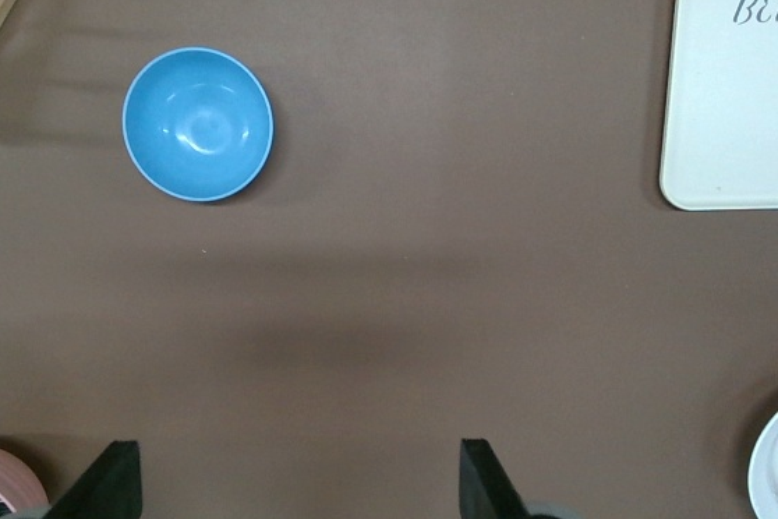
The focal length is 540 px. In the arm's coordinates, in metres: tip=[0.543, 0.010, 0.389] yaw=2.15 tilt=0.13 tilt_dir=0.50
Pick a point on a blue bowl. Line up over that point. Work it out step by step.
Blue bowl: at (197, 120)
Where the gripper would land: (329, 223)
Gap right in the image ≈ -0.125 m
Gap up in the image ≈ 0.105 m
Image right, in the arm's axes = (cos(yaw), sin(yaw)) = (cos(2.15), sin(2.15)) = (-0.547, 0.837)
Image up, in the arm's axes = (-sin(yaw), cos(yaw)) = (-0.837, -0.547)
Move = gap right × image right + gap up × image up = -0.125 × (-0.547, 0.837) + 0.105 × (-0.837, -0.547) = (-0.020, -0.162) m
New position = tip + move = (0.543, 0.010) + (-0.020, -0.162) = (0.523, -0.152) m
Length of the move = √((-0.020)² + (-0.162)²) = 0.163 m
Lined up to begin with (within 0.02 m)? 0.163 ≥ 0.02, so no
